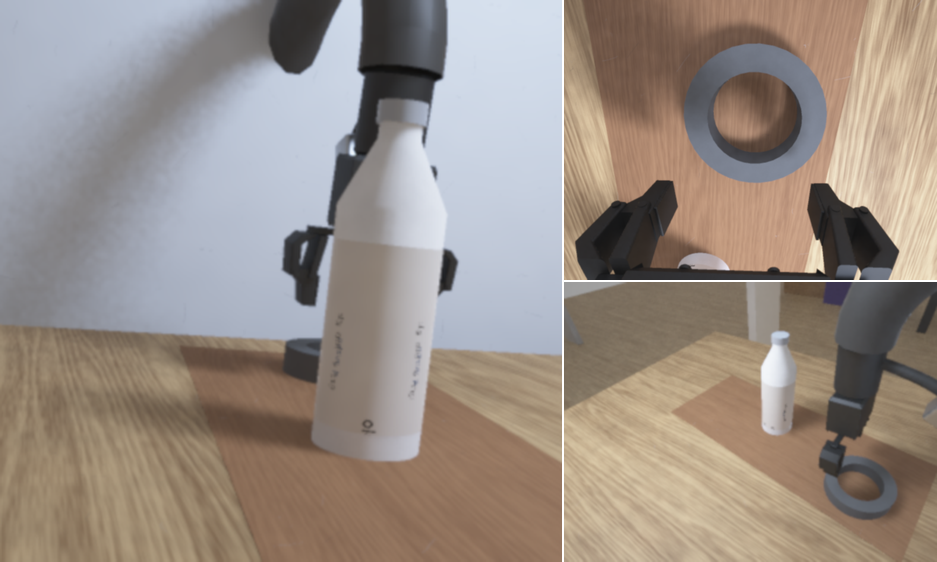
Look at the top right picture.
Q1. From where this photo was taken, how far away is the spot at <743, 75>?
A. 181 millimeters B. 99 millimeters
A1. A.

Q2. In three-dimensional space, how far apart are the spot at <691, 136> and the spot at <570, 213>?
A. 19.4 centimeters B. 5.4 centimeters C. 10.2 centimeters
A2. A.

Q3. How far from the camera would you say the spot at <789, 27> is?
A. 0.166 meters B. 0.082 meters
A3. A.

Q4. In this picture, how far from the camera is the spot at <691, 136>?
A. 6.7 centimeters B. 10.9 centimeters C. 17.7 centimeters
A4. C.

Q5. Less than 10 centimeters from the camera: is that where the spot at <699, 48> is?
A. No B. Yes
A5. A.

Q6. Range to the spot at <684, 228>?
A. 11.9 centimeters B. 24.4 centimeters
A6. B.

